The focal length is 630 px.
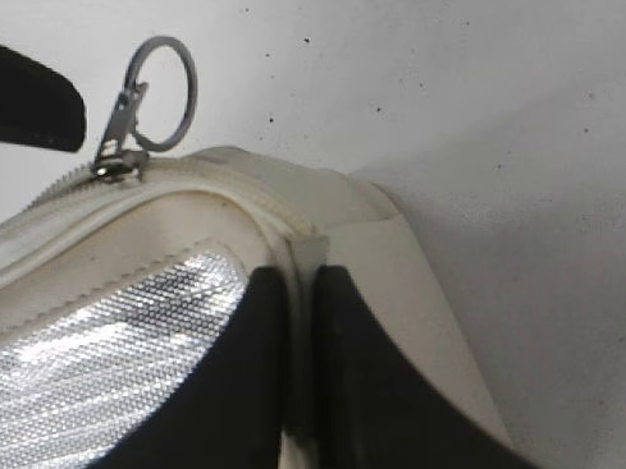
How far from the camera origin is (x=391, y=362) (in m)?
0.086

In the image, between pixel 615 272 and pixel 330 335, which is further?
pixel 615 272

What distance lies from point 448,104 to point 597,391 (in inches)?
4.47

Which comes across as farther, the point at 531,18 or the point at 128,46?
the point at 128,46

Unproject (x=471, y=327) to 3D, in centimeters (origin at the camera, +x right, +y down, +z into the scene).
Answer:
(5.9, 3.4, 23.7)

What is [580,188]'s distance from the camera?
0.720 feet

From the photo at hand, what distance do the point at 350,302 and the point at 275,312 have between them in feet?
0.040

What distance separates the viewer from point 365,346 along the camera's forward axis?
9.0cm

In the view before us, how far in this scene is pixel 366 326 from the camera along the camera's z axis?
9.5cm

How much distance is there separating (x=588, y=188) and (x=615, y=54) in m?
0.046

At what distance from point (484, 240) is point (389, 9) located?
97mm

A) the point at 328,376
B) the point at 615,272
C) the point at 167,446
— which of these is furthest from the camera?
the point at 615,272

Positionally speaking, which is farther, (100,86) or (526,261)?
(100,86)

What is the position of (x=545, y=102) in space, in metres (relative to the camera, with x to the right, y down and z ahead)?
(0.083, -0.047, 0.222)

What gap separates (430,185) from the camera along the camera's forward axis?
0.787ft

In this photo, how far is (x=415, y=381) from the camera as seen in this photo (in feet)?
0.268

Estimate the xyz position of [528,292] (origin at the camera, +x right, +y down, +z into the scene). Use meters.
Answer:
(0.077, 0.020, 0.229)

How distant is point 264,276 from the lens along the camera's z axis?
0.367ft

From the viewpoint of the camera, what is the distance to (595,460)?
0.223m

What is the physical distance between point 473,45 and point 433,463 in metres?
0.196

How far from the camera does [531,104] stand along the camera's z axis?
0.224 meters

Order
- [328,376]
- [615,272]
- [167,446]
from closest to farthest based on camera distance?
[167,446]
[328,376]
[615,272]

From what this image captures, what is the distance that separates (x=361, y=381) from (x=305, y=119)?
18.9 centimetres
